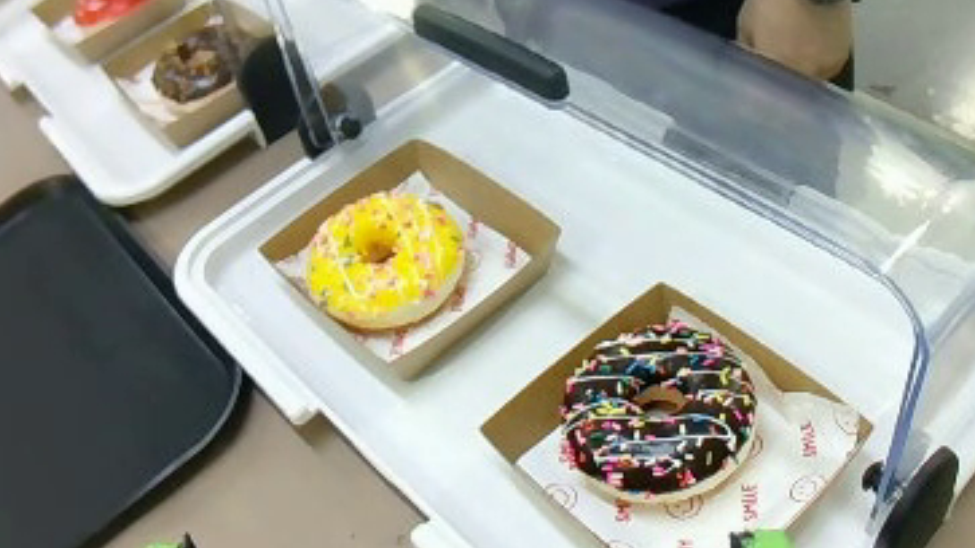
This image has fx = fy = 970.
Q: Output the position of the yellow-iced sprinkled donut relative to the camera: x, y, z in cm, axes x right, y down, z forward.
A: (-8.3, 0.4, 56.6)
